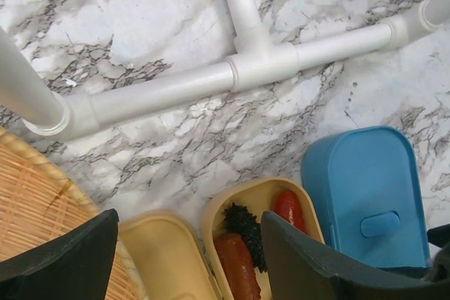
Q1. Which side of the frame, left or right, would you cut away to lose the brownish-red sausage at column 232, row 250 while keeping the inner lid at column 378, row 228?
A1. Left

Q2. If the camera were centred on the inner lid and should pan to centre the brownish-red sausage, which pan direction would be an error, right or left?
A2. Right

